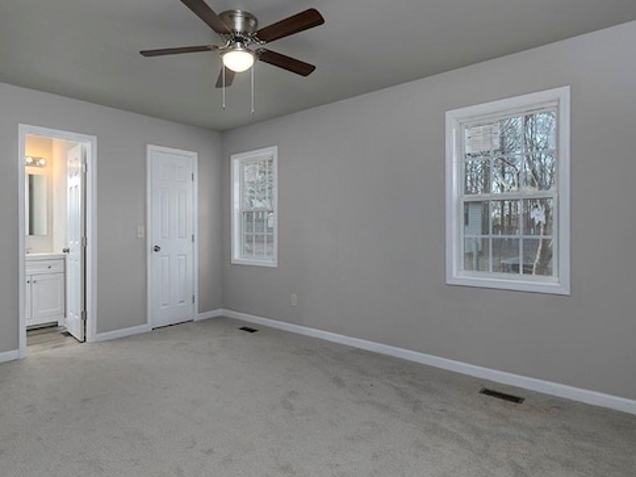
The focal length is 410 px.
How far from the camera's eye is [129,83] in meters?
3.62

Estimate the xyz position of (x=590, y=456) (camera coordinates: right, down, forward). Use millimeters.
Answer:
(1463, 1177, 2344)

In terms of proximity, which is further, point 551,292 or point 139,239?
point 139,239

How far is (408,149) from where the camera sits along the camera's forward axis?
3851mm

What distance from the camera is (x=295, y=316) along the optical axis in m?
4.80

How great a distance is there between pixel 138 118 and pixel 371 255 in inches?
123

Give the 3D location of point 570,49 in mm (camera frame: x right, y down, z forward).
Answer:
(1798, -1357, 3029)

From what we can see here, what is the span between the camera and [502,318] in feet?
11.1

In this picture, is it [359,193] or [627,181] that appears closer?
[627,181]

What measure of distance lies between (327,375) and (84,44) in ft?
10.5

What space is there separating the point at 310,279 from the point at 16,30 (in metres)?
3.39

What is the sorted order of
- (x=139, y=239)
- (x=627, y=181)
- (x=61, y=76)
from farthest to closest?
(x=139, y=239)
(x=61, y=76)
(x=627, y=181)

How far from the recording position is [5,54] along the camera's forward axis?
295 cm

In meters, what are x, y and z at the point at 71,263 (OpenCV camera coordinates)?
(-2.92, 0.29, 4.60)

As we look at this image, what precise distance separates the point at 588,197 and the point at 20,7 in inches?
155

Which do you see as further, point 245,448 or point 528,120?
point 528,120

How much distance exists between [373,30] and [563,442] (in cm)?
281

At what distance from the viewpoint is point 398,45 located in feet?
9.94

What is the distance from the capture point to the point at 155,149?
15.7 feet

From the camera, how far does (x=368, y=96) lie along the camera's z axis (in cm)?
409

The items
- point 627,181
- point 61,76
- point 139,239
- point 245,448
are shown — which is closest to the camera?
point 245,448

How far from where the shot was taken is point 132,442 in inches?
91.5

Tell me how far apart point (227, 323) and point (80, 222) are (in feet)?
6.92
